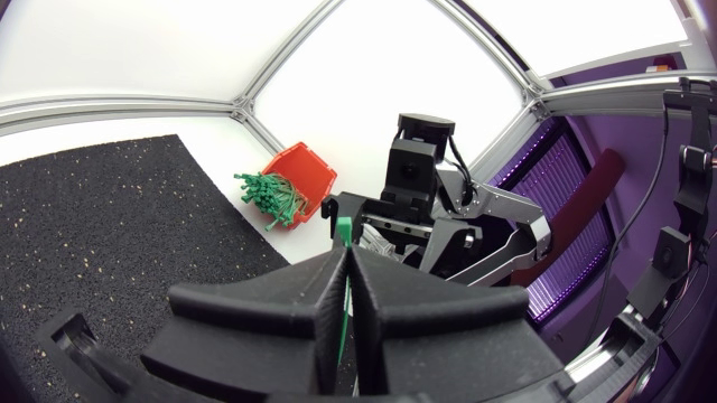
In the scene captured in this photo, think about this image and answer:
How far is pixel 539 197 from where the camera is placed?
7.443ft

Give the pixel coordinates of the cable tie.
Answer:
(344, 233)

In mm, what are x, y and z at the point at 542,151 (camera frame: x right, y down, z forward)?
(2077, -330, 2116)

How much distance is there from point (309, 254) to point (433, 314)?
556mm

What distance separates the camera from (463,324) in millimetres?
36

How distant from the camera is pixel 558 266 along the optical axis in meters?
2.37

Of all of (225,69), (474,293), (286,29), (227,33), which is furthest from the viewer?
(286,29)

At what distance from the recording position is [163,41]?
14.41 inches

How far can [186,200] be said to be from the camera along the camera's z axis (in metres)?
0.38

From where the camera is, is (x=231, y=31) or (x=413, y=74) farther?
(x=413, y=74)

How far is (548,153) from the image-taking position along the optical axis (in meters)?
2.14

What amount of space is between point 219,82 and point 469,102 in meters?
0.78

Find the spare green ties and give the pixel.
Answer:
(268, 193)

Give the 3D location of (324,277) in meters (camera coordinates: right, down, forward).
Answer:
(-0.006, 0.025, 0.065)

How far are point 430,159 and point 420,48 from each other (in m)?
0.64

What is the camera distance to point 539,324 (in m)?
2.45

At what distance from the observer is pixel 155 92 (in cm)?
45.3

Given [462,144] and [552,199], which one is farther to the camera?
[552,199]

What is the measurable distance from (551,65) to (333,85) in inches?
26.77
